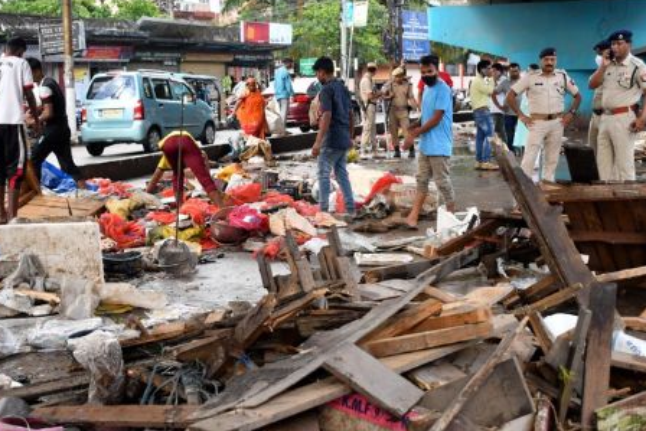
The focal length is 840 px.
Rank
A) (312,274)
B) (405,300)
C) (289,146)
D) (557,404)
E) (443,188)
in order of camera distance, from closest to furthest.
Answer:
(557,404)
(405,300)
(312,274)
(443,188)
(289,146)

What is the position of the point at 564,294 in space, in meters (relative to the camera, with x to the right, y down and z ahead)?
(1.47, 0.48, 5.06)

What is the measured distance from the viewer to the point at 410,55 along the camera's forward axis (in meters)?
25.6

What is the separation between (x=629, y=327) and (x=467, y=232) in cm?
194

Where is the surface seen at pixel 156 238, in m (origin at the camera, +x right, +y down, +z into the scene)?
(-1.76, 0.24, 8.87)

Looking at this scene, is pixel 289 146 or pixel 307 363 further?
pixel 289 146

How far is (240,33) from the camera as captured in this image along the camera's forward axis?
1648 inches

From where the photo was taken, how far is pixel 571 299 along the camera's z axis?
18.0ft

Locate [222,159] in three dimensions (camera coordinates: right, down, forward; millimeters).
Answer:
(-2167, -1217, 18133)

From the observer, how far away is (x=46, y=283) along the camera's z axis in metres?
6.66

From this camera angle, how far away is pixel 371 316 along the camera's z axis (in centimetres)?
439

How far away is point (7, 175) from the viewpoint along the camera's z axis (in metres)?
8.68

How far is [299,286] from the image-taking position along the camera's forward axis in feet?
16.7

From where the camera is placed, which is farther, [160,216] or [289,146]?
[289,146]

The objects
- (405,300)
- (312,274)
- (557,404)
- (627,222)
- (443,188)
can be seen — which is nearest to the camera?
(557,404)

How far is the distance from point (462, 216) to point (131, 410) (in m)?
6.12

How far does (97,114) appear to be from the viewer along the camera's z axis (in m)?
19.8

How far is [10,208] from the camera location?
866 centimetres

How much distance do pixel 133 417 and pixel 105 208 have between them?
6336 mm

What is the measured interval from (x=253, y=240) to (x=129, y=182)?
700 cm

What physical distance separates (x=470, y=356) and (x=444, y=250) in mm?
3164

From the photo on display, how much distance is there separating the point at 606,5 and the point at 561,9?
93cm

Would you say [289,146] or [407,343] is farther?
[289,146]
